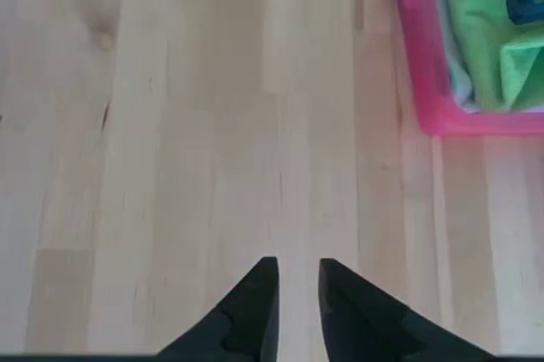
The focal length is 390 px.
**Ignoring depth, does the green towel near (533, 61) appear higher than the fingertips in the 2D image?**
yes

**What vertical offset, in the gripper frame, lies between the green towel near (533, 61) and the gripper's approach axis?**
6.3 cm up

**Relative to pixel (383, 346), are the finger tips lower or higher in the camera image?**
higher

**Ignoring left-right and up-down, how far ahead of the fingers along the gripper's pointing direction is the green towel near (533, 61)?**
27.8 cm

